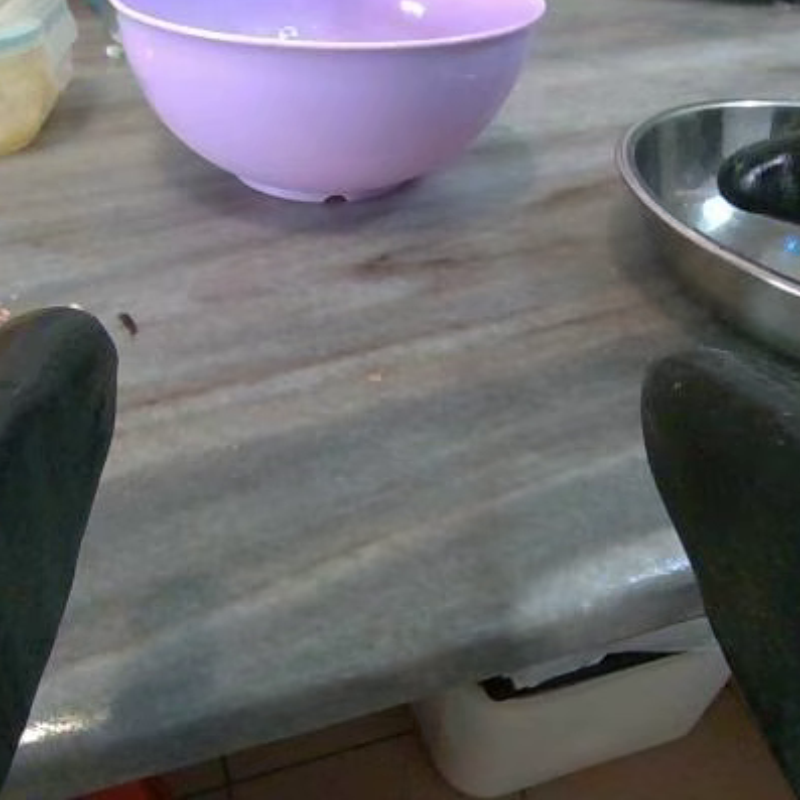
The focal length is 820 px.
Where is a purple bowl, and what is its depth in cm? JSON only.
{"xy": [329, 61], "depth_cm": 20.9}
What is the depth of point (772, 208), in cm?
18.9
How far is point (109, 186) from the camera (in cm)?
28.2
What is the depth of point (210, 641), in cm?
13.9
